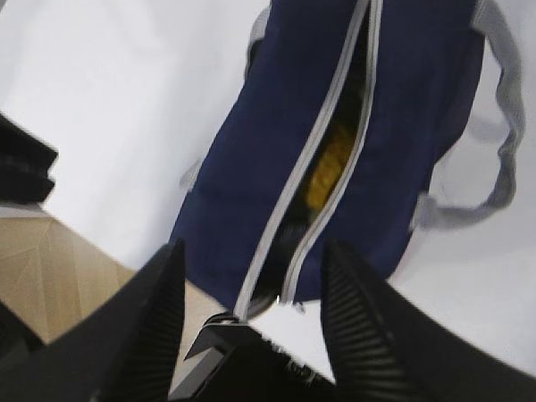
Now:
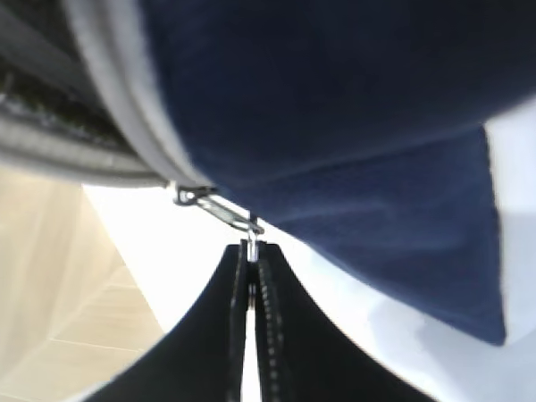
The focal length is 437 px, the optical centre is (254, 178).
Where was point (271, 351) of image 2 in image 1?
on the gripper
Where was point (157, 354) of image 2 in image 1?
on the gripper
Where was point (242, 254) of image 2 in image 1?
on the gripper
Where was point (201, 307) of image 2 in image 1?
on the gripper
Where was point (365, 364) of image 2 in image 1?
on the gripper
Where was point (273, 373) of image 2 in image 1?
on the gripper
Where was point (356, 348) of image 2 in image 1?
on the gripper
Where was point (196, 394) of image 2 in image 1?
on the gripper
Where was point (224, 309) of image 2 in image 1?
on the gripper
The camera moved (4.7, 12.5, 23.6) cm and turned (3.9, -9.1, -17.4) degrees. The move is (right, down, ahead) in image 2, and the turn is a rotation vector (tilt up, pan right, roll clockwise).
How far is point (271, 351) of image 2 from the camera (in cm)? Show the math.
Match in image 1: it moves with the camera, so can't triangulate
Depth by eye ≈ 7.1 cm
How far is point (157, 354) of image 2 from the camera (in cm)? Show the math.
Match in image 1: it moves with the camera, so can't triangulate
Depth by eye ≈ 7.0 cm
